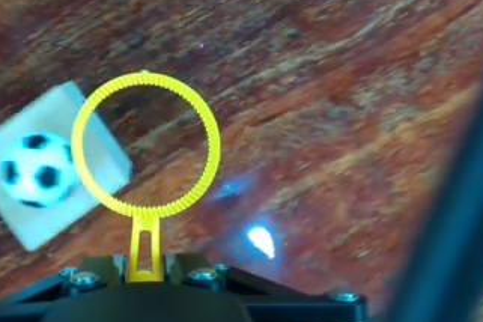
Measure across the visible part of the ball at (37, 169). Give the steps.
True size ≈ 3.2 cm
Edges: (28, 136), (47, 206)
Size in the image = √((47 - 28)² + (206 - 136)²) = 73 px
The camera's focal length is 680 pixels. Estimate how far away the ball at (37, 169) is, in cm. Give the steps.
Distance = focal length × true size / size in the image = 680 × 3.2 / 73 = 29.8 cm
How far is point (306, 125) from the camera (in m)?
0.396
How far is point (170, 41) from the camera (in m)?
0.393
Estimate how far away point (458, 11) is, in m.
0.392
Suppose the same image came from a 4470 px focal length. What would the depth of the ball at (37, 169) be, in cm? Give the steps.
Distance = focal length × true size / size in the image = 4470 × 3.2 / 73 = 195.9 cm
